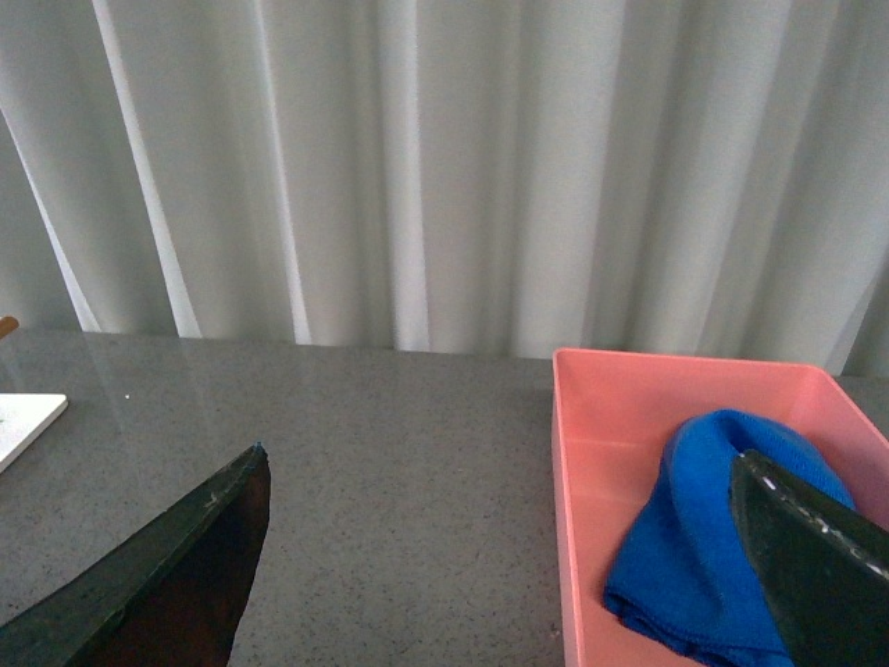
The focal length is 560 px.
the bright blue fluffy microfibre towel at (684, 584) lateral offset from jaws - Right 16.2 cm.
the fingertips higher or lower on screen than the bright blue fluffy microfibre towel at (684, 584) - Higher.
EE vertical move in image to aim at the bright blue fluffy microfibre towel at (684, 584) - Down.
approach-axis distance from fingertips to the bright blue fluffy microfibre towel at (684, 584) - 17.6 cm.
